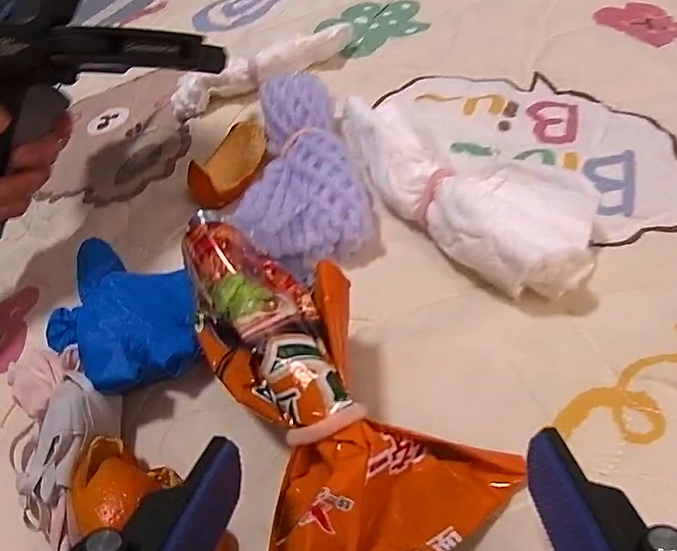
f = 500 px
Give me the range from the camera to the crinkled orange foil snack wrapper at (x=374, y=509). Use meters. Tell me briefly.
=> 0.122 metres.
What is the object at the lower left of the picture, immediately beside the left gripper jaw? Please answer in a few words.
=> A piece of orange peel
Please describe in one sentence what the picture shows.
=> The picture shows several bundled items, including a shiny printed wrapper, a lavender textured bundle, a white bundle and a blue crumpled item, lying with fruit peel on a cream-coloured patterned fabric, with gripper jaws at the bottom and a hand holding a black device at the upper left.
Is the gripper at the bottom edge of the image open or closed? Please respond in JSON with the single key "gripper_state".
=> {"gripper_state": "open"}
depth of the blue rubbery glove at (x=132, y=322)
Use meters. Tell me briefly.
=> 0.204 metres from the camera.
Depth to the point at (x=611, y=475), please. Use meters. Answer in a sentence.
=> The point at (x=611, y=475) sits about 0.136 metres away.
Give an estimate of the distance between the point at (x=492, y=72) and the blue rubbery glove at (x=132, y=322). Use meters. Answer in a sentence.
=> It's about 0.266 metres.
